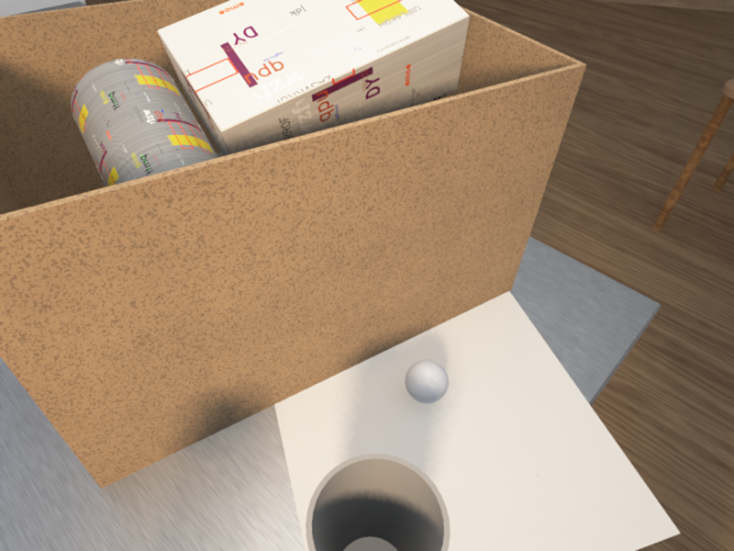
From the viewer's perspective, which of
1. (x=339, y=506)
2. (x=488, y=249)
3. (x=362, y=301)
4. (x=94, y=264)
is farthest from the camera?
(x=488, y=249)

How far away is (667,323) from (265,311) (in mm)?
1306

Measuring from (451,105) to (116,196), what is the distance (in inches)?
7.49

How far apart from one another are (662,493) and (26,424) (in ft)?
3.559

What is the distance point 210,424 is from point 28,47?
31.6 centimetres

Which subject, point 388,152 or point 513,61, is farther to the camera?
point 513,61

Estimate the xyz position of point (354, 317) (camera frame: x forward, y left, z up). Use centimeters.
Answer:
(38.5, 0.9, -3.1)

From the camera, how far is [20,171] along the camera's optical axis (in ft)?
1.438

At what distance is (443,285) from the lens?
42.6cm

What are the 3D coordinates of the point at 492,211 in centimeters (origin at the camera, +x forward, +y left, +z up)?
(39.7, -9.7, 4.9)

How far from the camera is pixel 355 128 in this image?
10.85 inches

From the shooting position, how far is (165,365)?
0.309 meters

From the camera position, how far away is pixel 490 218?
40.1 cm

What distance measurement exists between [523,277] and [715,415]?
92.2cm

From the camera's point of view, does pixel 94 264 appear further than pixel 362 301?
No

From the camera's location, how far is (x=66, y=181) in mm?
464

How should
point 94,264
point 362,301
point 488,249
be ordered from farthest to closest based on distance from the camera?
point 488,249 → point 362,301 → point 94,264

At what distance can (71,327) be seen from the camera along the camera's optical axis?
0.843 ft

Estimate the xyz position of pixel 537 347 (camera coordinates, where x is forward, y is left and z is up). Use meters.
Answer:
(0.451, -0.150, -0.063)

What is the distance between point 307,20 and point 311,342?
0.219m

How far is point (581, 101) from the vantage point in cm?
224.2

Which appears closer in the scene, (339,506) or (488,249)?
(339,506)

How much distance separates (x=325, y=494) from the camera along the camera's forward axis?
270mm
